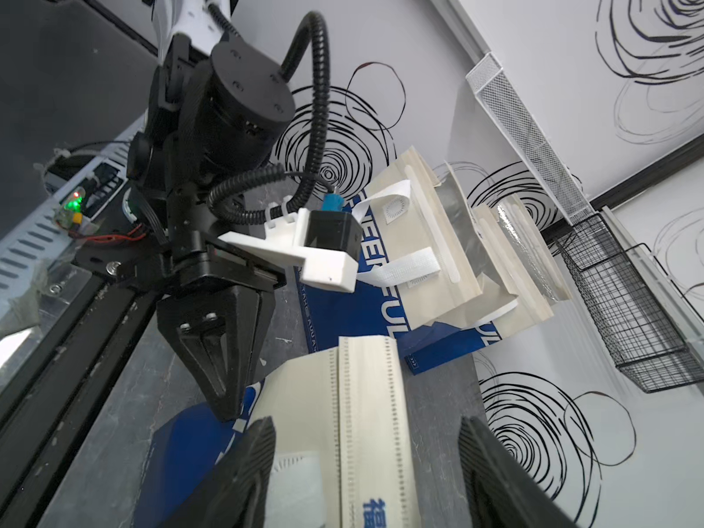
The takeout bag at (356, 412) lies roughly 48 millimetres from the fingertips.
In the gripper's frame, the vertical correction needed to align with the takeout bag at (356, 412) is 34 millimetres down.
